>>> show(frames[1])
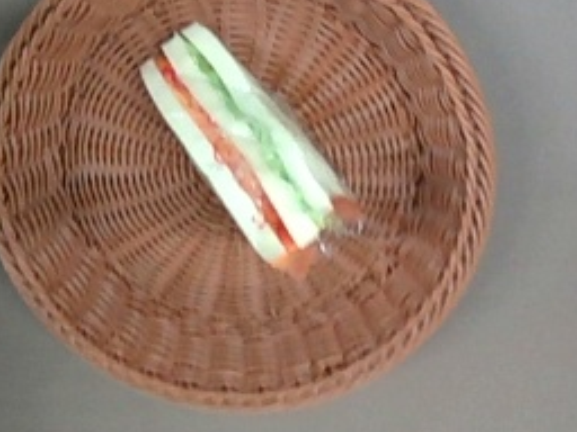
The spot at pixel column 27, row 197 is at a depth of 0.52 meters.
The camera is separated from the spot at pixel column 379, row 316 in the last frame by 0.54 meters.
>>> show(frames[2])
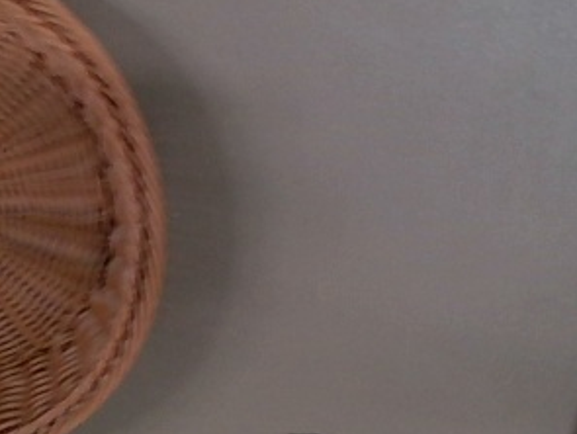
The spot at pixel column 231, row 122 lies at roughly 0.41 meters from the camera.
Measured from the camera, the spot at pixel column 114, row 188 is 0.40 meters away.
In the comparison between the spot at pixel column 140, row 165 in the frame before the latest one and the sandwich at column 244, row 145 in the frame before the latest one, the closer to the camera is the sandwich at column 244, row 145 in the frame before the latest one.
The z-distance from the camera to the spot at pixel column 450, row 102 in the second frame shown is 0.41 meters.
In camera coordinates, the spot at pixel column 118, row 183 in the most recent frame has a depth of 0.40 meters.
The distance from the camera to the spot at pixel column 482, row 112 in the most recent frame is 0.41 meters.
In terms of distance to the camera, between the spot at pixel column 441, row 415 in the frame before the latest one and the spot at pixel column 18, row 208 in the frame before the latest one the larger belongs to the spot at pixel column 441, row 415 in the frame before the latest one.
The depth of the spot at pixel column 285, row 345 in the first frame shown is 0.56 meters.
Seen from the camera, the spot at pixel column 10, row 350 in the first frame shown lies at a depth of 0.60 meters.
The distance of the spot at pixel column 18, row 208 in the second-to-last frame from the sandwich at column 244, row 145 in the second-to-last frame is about 0.16 meters.
